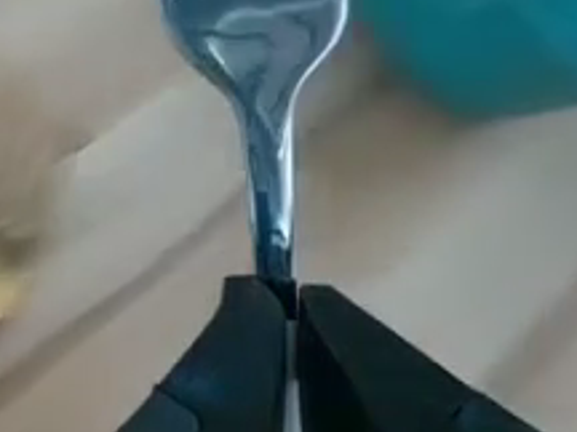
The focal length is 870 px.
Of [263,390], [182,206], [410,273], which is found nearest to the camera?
[263,390]

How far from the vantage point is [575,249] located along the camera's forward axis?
12.09 inches

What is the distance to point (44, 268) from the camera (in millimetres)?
233

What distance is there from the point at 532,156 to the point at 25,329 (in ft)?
0.594

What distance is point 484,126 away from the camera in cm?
30.1

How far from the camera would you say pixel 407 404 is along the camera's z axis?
75 mm

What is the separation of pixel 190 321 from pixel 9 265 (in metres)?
0.053

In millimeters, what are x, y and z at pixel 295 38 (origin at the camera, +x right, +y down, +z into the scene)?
(1, -21, 103)

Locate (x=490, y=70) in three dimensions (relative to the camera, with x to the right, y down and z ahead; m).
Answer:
(0.058, -0.042, 0.254)

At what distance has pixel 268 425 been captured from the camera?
6.9 centimetres

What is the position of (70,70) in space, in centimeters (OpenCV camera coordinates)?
(-6.4, -4.2, 24.5)

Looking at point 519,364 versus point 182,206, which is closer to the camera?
point 182,206

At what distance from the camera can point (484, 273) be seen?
0.290 metres

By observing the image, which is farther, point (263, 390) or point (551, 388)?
point (551, 388)

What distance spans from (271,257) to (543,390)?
0.209m

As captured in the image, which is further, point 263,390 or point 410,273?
point 410,273

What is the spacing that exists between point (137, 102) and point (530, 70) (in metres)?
0.111

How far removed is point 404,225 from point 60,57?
0.392 feet

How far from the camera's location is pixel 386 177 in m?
0.282

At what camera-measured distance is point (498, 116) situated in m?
0.282

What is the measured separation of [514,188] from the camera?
0.988 ft

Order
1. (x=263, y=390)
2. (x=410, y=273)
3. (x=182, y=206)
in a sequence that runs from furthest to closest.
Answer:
(x=410, y=273) → (x=182, y=206) → (x=263, y=390)

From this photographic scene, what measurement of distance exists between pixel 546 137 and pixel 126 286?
15.9 centimetres
